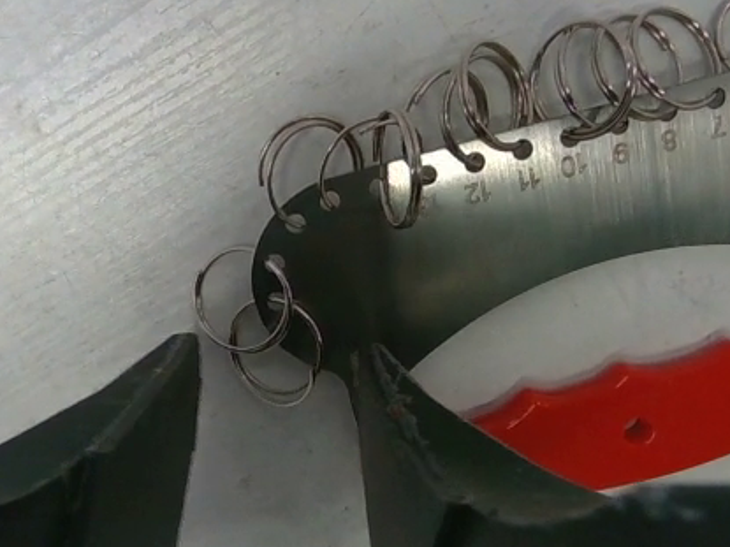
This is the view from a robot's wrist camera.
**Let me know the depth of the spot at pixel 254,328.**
approximately 15.4 centimetres

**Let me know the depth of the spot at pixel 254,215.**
approximately 14.8 centimetres

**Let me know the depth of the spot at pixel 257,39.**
approximately 14.0 centimetres

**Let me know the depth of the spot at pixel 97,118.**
approximately 14.0 centimetres

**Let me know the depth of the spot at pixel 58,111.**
approximately 13.8 centimetres

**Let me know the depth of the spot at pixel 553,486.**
approximately 7.8 centimetres

